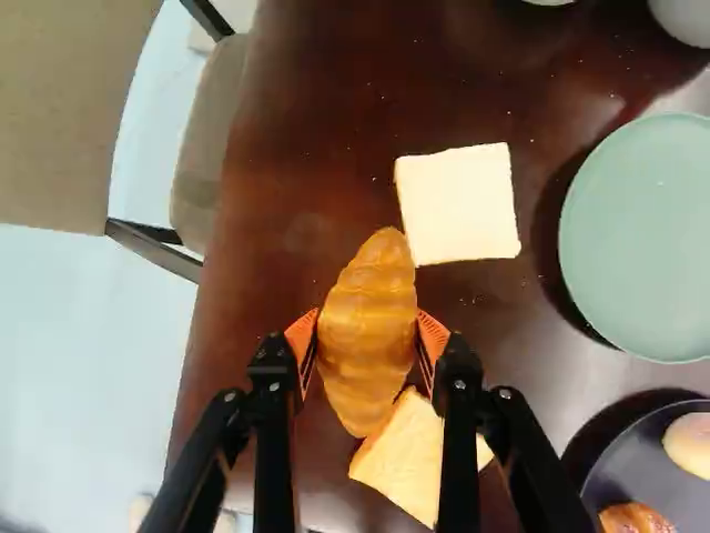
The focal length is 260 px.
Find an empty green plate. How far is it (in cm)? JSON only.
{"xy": [643, 240], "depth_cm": 27.1}
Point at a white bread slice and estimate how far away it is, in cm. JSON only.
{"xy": [458, 212], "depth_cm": 26.3}
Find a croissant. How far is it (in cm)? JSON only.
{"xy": [368, 300], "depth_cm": 16.0}
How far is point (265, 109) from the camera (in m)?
0.281
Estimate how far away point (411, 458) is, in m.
0.271
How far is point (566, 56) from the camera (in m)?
0.271
